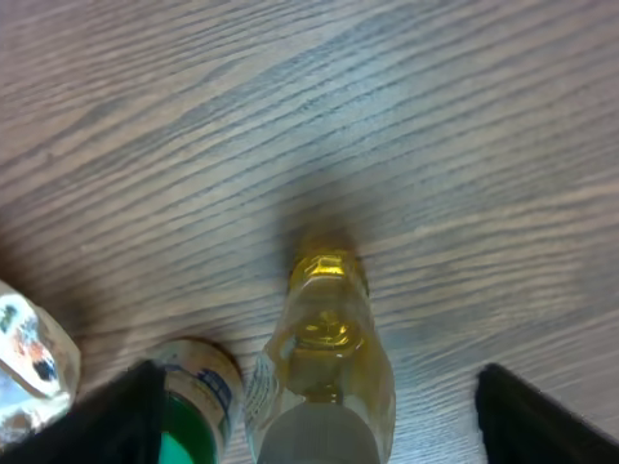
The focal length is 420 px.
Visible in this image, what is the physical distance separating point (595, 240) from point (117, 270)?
0.909 feet

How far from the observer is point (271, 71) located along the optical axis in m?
0.230

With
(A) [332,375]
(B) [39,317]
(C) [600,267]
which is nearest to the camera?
(A) [332,375]

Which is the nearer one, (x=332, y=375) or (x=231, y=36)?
(x=332, y=375)

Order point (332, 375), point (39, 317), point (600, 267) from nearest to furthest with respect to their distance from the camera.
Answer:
1. point (332, 375)
2. point (39, 317)
3. point (600, 267)

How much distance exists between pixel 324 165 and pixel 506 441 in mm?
176

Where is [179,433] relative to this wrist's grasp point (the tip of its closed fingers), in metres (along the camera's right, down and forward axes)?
(-0.058, 0.049, 0.080)

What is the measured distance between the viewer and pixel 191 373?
0.211 metres

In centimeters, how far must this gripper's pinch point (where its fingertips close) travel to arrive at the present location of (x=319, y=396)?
0.9

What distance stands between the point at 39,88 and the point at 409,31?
20.8 centimetres

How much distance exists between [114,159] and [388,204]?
158 mm

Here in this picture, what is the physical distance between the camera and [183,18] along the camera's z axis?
0.230 m

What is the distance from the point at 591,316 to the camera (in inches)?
9.26

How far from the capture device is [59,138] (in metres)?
0.243

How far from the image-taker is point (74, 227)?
0.249m

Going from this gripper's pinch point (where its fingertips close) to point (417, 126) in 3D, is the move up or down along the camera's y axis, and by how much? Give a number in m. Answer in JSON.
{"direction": "up", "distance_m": 0.093}

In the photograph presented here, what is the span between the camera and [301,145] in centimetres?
23.4

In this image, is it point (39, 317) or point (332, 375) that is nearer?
point (332, 375)

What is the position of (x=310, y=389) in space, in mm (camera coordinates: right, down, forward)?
(0, 39, 104)

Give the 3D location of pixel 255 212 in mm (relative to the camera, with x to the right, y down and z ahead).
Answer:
(-30, -11, 241)

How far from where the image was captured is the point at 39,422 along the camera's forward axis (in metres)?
0.257

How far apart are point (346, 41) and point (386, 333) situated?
16.6 cm

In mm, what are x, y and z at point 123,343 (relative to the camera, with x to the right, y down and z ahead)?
(-111, 67, 256)

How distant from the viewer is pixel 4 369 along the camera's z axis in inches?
8.56

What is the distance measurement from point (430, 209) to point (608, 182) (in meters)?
0.101

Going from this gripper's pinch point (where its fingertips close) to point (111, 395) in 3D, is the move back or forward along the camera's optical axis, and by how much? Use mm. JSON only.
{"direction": "back", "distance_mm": 20}

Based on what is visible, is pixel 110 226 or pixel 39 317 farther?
pixel 110 226
